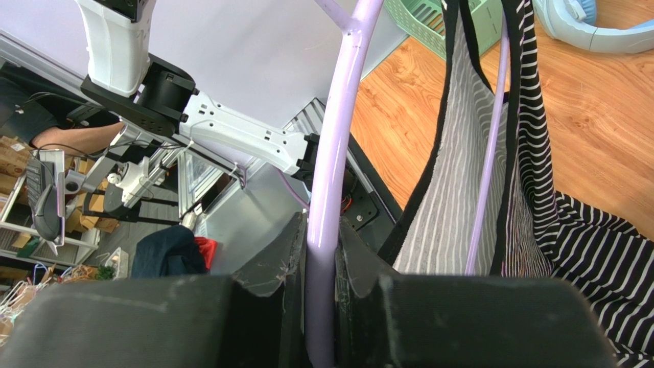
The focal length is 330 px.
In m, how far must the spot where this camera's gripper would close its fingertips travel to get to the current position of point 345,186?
0.49

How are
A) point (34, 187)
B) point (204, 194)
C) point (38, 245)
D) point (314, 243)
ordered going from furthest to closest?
point (38, 245) → point (204, 194) → point (34, 187) → point (314, 243)

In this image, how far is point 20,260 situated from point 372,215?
4.41 m

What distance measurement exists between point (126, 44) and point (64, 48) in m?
0.39

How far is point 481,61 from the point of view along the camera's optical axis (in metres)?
0.59

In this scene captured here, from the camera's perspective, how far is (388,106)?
2.278ft

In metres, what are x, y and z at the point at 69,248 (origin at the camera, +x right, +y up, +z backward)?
(-2.908, -0.757, -3.745)

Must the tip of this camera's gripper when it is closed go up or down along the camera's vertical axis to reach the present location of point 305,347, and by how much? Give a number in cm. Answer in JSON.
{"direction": "down", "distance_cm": 3.3}

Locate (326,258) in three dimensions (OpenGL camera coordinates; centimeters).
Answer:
(0.1, -2.4, -10.4)

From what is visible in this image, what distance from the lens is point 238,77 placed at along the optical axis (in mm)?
759

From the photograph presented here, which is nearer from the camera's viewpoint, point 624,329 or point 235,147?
point 624,329

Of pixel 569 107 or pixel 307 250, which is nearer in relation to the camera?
pixel 307 250

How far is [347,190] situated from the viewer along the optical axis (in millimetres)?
643

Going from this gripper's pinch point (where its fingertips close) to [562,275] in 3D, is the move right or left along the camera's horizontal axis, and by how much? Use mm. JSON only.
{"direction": "right", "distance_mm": 279}

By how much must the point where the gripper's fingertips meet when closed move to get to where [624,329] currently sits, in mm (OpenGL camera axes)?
(312, -134, -188)

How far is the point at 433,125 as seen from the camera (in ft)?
1.97

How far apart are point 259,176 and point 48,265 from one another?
3.83m

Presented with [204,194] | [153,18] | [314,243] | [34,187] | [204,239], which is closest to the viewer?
[314,243]

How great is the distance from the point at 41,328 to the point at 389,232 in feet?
1.83

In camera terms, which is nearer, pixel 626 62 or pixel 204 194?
pixel 626 62

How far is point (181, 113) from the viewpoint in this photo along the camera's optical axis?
0.47 meters

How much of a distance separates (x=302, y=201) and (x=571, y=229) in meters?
0.48

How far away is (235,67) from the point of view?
29.19 inches

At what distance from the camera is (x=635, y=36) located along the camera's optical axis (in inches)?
16.17

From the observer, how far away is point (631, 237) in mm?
357

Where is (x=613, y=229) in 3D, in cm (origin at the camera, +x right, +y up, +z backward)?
(32.8, -5.2, -36.7)

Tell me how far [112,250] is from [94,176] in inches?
125.97
